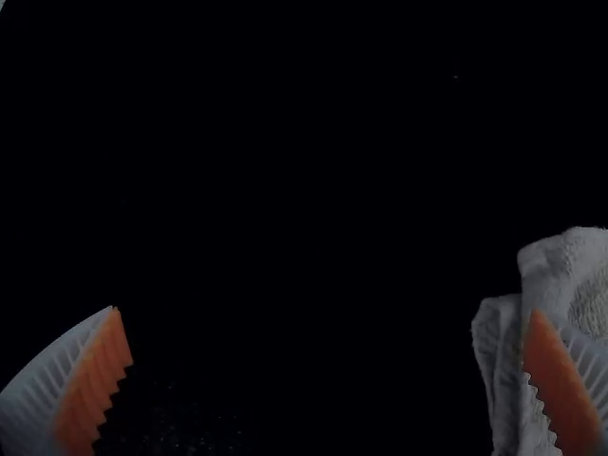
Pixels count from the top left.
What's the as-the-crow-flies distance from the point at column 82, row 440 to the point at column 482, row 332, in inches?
5.5in
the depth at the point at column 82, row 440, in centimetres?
8.0cm
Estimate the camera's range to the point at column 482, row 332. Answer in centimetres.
17.6cm
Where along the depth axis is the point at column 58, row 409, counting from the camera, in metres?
0.075m
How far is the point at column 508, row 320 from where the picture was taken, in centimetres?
16.8cm
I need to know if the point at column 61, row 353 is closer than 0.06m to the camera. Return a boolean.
False
